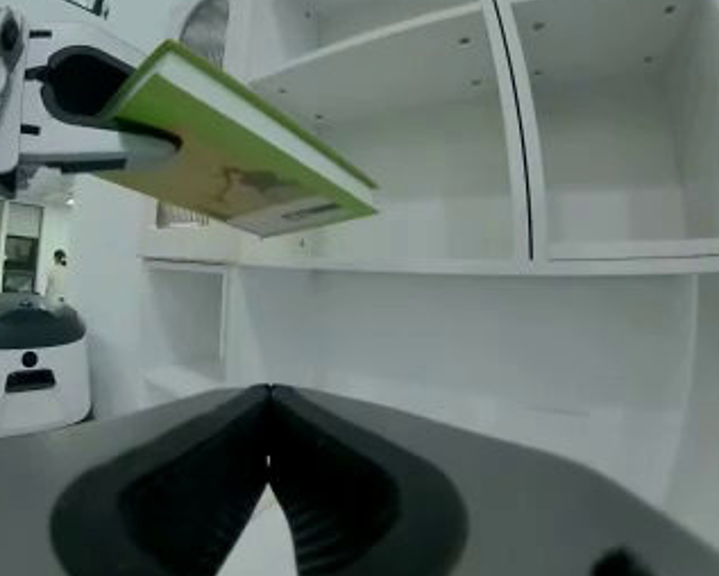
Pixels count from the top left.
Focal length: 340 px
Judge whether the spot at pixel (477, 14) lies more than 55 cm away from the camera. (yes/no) no
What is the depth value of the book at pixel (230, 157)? That's 21.6 cm.
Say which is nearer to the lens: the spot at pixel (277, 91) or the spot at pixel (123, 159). The spot at pixel (123, 159) is in front.
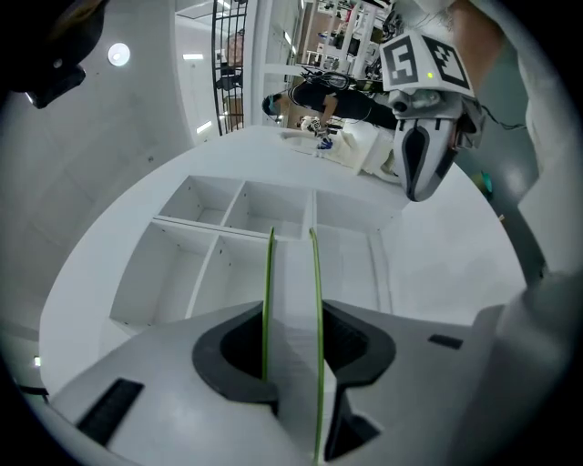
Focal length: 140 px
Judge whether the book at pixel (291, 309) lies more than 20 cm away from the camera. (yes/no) no
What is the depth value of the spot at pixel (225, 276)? That's 50.8 cm.
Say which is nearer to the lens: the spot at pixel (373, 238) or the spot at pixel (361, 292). The spot at pixel (361, 292) is in front.
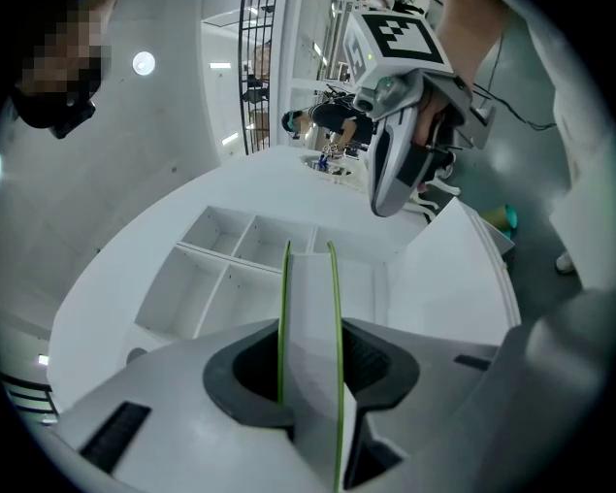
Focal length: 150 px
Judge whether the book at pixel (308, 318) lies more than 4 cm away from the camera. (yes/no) yes
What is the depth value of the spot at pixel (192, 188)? That's 118.3 cm.
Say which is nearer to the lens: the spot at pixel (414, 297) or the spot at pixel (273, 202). The spot at pixel (414, 297) is in front.
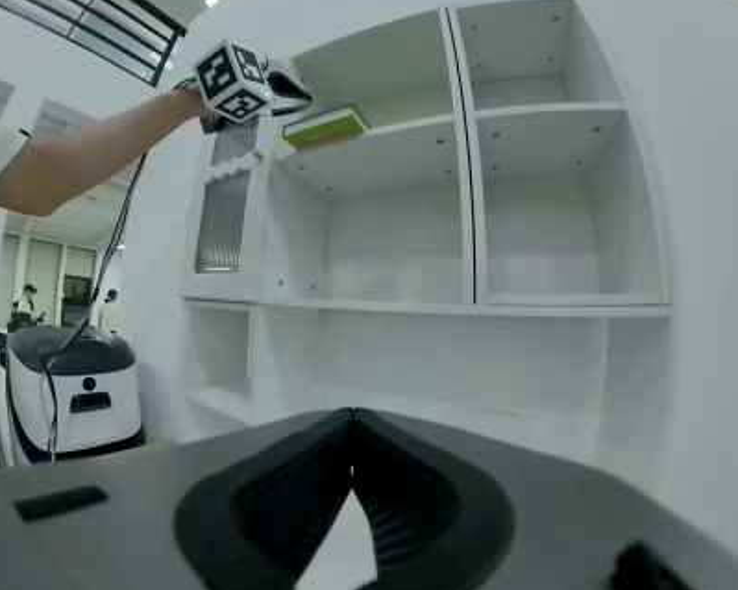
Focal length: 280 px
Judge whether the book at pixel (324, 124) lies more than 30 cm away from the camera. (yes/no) yes
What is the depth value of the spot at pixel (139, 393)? That's 121.4 cm.
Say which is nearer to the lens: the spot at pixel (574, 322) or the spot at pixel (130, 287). The spot at pixel (574, 322) is in front.
